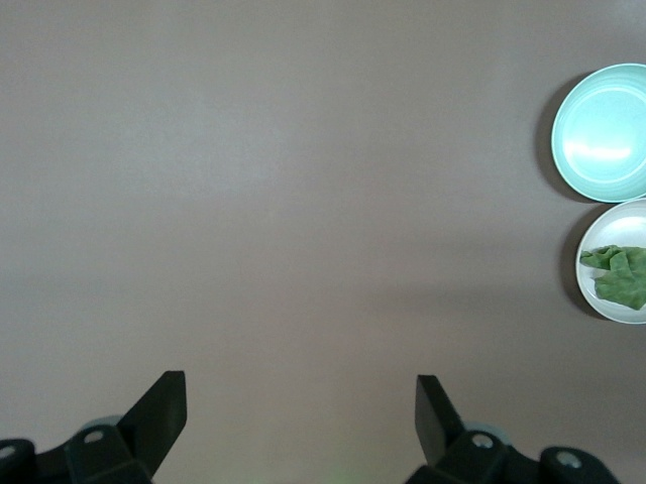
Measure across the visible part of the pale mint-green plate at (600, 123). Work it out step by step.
Actual span ≈ 18.9 cm
Opposite edges: (598, 71), (598, 200)
Span in the image = 200 - 71 = 129 px
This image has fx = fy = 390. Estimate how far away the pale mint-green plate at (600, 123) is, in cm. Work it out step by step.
Distance = focal length * actual span / span in the image = 390 * 18.9 / 129 = 57.1 cm
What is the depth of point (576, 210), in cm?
61.3
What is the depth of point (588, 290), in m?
0.623
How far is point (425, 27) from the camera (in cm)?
58.3
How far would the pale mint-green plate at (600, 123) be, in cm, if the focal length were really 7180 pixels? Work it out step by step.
Distance = focal length * actual span / span in the image = 7180 * 18.9 / 129 = 1052.0 cm
